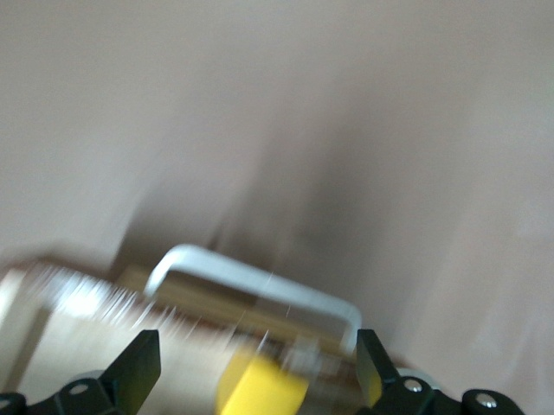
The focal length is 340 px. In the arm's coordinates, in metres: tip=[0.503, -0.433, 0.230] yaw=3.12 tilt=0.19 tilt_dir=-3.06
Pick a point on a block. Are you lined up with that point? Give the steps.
Block: pixel (265, 390)
Spot straight below the gripper: (233, 250)
Error right in the image ~ 0.011 m
Error up in the image ~ -0.070 m
Image right, in the arm's axes = (cos(yaw), sin(yaw)) = (cos(3.12), sin(3.12)) = (-1.000, 0.022)
Image up, in the arm's axes = (-sin(yaw), cos(yaw)) = (-0.022, -1.000)
Move = error right * image right + error up * image up = 0.011 * (-1.000, 0.022) + (-0.070) * (-0.022, -1.000) = (-0.009, 0.070) m
Target = tip + move = (0.503, -0.433) + (-0.009, 0.070) = (0.494, -0.363) m
Distance to move = sqrt((-0.009)**2 + 0.070**2) = 0.071 m
Lined up (within 0.02 m)? 0.071 >= 0.02, so no
